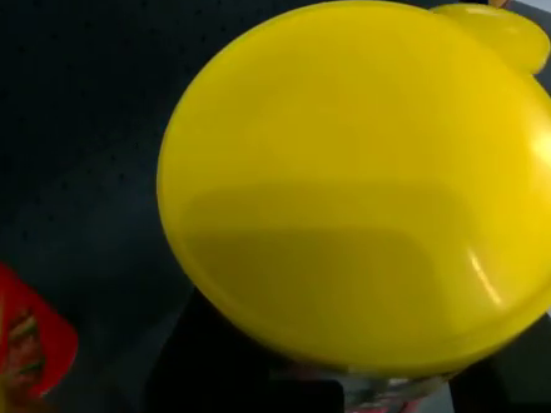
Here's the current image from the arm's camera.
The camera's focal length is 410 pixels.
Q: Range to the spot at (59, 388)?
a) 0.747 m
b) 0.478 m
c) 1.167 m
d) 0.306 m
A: d
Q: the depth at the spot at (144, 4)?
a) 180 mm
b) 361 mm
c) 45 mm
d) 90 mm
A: b
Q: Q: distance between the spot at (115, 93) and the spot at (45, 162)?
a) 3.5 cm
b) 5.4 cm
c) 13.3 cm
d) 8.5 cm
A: d
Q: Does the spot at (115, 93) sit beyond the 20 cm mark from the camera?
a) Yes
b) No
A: a
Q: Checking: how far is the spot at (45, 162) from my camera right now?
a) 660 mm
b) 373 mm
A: b
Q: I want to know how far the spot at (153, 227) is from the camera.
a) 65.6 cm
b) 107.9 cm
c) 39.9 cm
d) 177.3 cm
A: c
